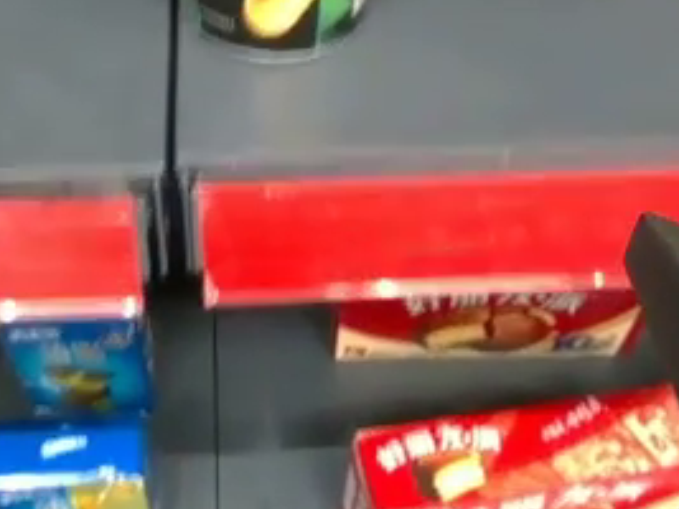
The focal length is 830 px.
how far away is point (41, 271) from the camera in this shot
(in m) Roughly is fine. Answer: 0.27 m
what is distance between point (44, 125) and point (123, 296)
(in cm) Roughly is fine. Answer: 6 cm
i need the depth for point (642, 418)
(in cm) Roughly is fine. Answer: 57 cm
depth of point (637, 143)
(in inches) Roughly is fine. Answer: 11 in
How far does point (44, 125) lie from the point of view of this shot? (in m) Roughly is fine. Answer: 0.28 m
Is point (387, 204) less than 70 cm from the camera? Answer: Yes
